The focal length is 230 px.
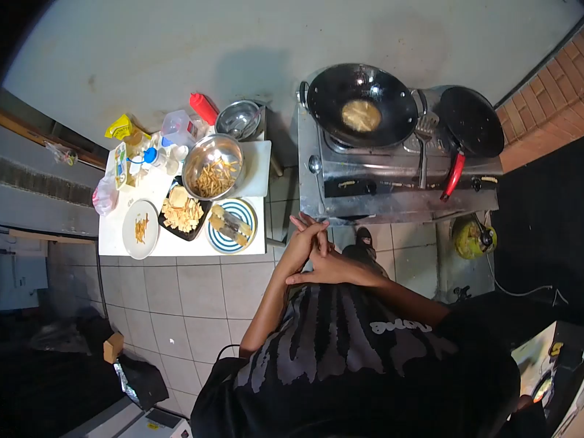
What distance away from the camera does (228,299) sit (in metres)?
1.53

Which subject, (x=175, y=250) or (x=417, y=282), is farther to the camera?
(x=417, y=282)

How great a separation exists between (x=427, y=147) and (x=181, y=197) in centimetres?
90.6

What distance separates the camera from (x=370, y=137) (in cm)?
57.8

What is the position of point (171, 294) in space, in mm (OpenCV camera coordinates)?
(-1014, 610, 1600)

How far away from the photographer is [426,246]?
1400 mm

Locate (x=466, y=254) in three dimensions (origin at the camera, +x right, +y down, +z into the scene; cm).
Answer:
(109.4, 21.9, 109.3)

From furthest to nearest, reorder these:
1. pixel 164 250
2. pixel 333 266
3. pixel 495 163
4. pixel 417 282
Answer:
pixel 417 282 → pixel 164 250 → pixel 495 163 → pixel 333 266

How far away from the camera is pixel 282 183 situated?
1577 mm

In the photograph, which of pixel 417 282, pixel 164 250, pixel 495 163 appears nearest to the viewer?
pixel 495 163

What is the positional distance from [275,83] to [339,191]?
48.6 cm

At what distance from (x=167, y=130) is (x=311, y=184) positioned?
2.394ft

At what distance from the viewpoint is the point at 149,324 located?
159.5cm

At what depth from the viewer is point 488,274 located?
117.1 centimetres

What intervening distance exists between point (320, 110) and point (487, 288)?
1.69m

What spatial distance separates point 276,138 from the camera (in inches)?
57.17

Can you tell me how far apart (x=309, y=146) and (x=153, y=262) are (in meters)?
1.63

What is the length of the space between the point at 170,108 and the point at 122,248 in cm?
67.3

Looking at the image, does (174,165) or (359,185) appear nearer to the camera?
(359,185)

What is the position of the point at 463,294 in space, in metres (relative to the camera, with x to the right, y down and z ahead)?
(1.163, 0.518, 1.147)

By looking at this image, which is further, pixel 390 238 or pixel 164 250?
pixel 390 238

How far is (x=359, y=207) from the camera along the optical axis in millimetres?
727

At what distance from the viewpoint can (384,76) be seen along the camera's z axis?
556 millimetres
